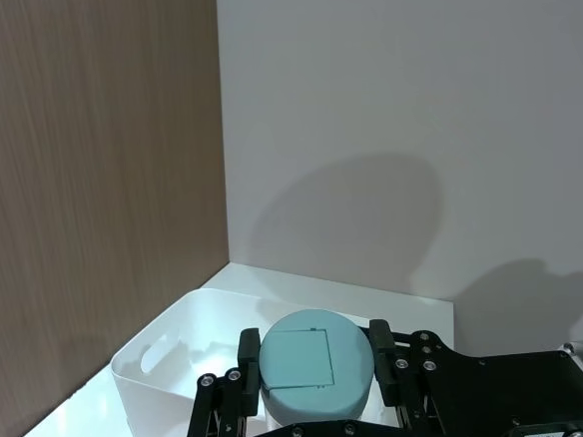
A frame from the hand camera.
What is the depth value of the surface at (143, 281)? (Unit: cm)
About 64.9 cm.
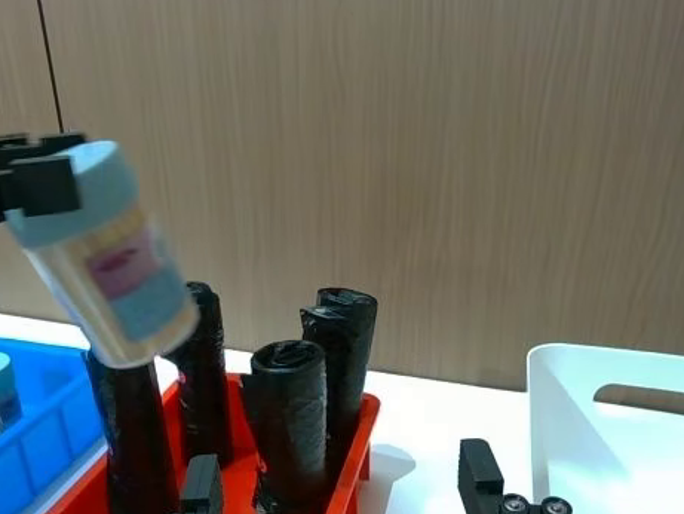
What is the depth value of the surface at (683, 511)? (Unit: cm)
About 43.7 cm.
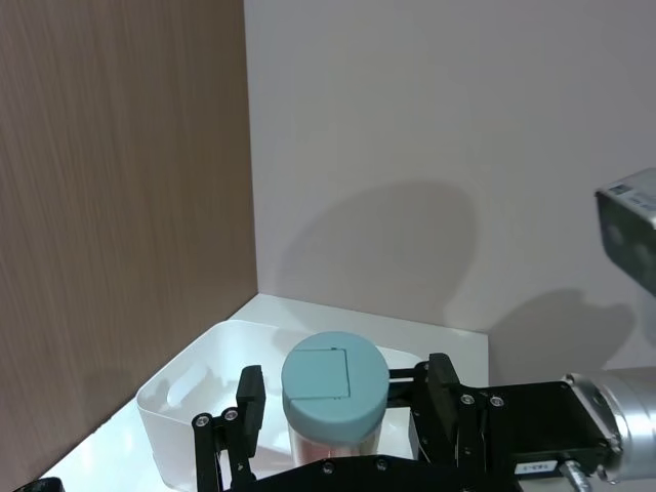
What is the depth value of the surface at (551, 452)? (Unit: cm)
About 20.3 cm.
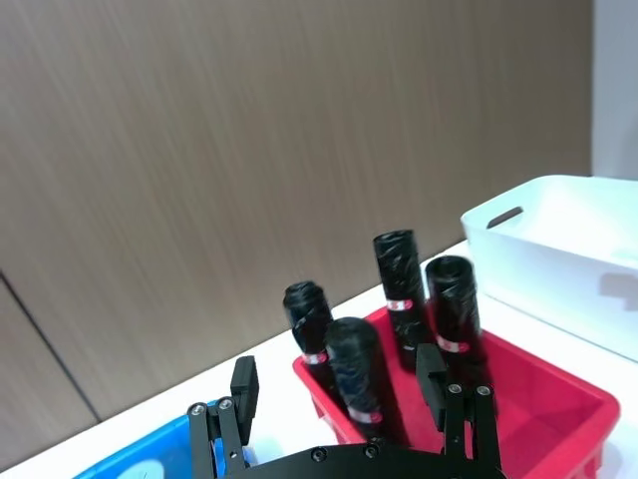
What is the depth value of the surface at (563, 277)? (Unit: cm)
About 41.9 cm.
